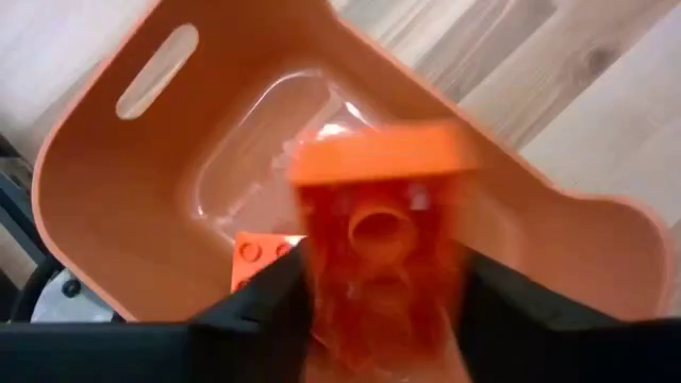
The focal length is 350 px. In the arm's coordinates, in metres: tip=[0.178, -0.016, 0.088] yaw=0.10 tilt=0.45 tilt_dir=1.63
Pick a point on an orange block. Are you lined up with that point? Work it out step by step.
Orange block: at (381, 229)
Spot straight below the gripper: (375, 254)
Gap right in the image ~ -0.002 m
Gap up in the image ~ 0.008 m
Image right, in the arm's axes = (cos(yaw), sin(yaw)) = (cos(0.10), sin(0.10)) = (0.995, 0.100)
Image up, in the arm's axes = (-sin(yaw), cos(yaw)) = (-0.100, 0.995)
Move = gap right * image right + gap up * image up = -0.002 * (0.995, 0.100) + 0.008 * (-0.100, 0.995) = (-0.003, 0.008) m
Goal = tip + move = (0.178, -0.016) + (-0.003, 0.008) = (0.175, -0.008) m
Distance to move = sqrt((-0.003)**2 + 0.008**2) = 0.009 m
Lined up (within 0.02 m)? 0.009 < 0.02, so yes
